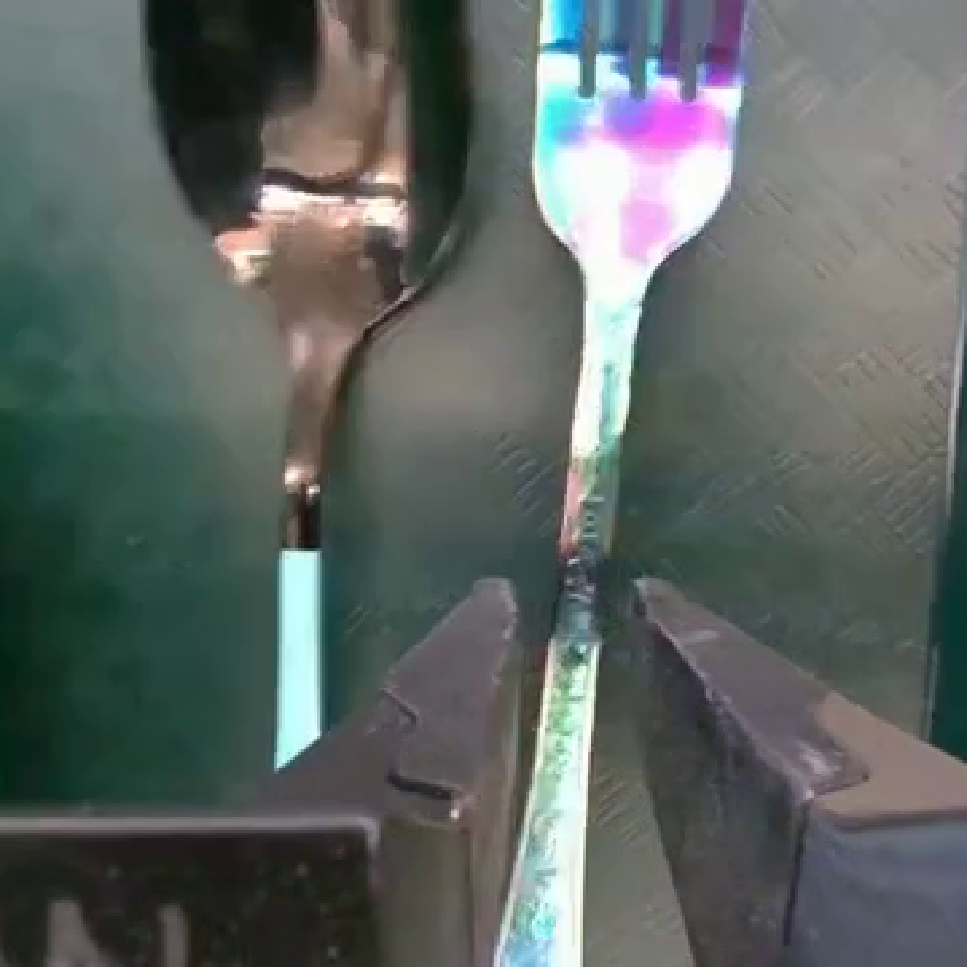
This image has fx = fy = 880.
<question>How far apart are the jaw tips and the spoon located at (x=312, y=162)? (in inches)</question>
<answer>Approximately 2.7 inches.</answer>
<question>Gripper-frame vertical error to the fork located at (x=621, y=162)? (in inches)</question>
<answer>It's 2.2 inches up.</answer>
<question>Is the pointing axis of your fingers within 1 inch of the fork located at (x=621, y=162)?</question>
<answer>no</answer>
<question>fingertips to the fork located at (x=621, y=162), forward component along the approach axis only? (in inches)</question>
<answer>About 0.7 inches along the axis.</answer>
